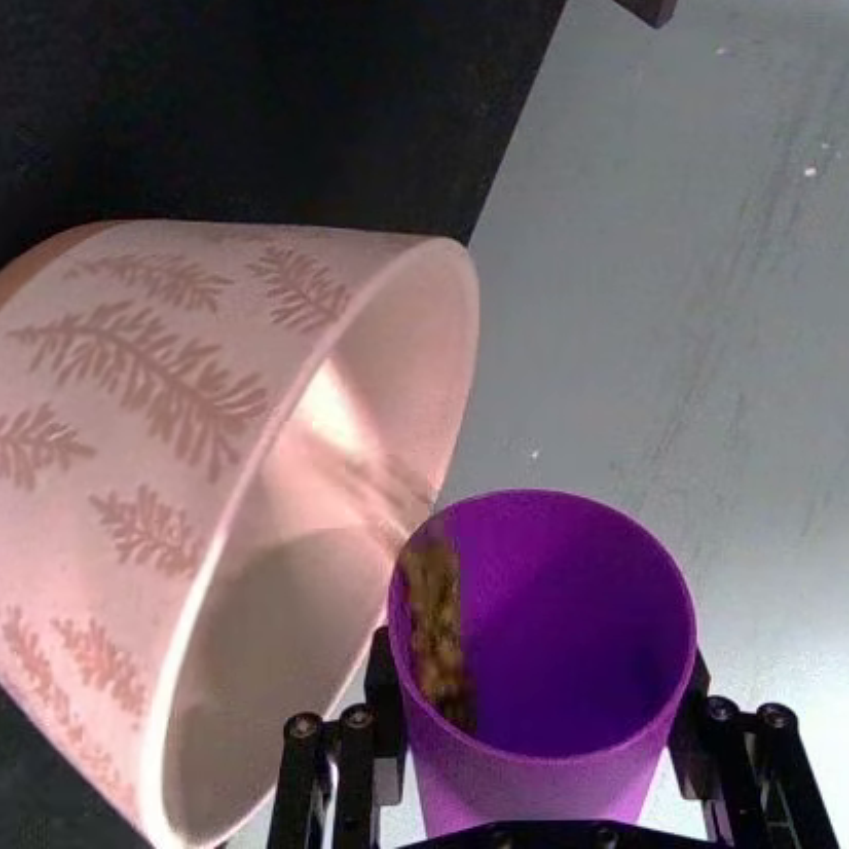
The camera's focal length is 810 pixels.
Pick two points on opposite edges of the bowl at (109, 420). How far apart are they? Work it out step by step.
Physical size ≈ 10.2 cm
Edge pixels: (42, 733), (273, 226)
Apparent size = √((273 - 42)² + (733 - 226)²) = 557 px
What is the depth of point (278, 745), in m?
0.20
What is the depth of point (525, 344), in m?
0.74
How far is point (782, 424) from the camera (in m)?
0.69
